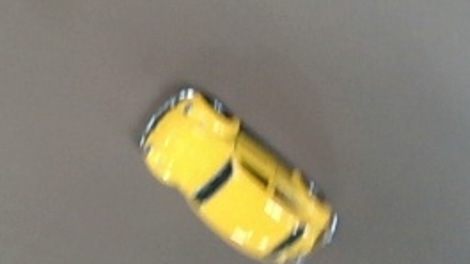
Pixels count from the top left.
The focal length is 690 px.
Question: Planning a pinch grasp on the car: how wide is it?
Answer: I'd estimate 5.2 centimetres.

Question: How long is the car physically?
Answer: Around 11.0 centimetres, longest side.

